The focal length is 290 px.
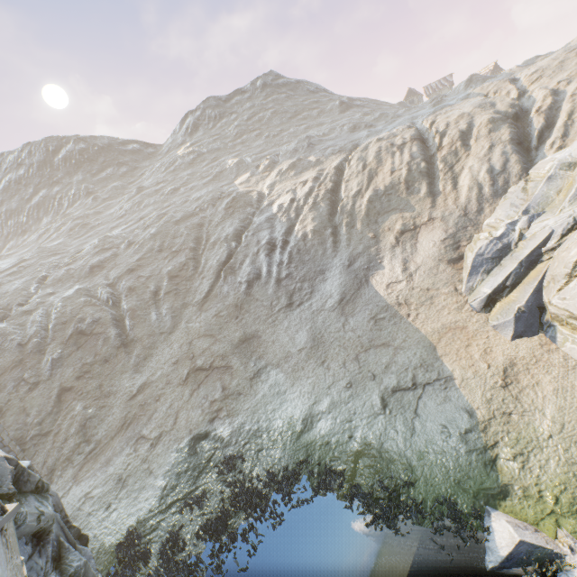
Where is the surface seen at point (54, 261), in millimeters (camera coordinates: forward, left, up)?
(42750, 34668, 4075)

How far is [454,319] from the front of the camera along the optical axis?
15195mm

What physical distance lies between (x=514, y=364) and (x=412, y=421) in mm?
4834

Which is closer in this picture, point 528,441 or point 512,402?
point 528,441

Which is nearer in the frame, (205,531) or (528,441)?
(528,441)

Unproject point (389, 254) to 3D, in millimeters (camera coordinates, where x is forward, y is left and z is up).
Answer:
(21875, -7622, 2563)

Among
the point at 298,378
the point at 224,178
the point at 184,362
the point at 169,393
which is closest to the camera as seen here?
the point at 298,378

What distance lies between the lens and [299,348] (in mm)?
18750

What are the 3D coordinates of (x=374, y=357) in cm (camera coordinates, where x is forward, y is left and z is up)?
(1572, -469, -376)

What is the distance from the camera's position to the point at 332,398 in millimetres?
14711

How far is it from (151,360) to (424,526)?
66.1ft

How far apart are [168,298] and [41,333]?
11.2 meters

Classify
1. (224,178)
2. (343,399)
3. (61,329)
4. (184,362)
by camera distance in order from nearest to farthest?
1. (343,399)
2. (184,362)
3. (61,329)
4. (224,178)

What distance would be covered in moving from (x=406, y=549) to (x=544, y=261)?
1386 cm

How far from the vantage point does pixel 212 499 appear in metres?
12.3

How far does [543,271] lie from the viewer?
1366 cm

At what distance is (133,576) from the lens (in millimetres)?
10625

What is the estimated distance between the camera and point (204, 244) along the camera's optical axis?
111 feet

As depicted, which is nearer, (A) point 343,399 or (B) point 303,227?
(A) point 343,399

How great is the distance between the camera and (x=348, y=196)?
2928 centimetres

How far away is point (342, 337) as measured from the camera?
17938mm

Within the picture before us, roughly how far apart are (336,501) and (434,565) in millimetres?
3377

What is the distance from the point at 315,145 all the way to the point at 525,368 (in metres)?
47.6
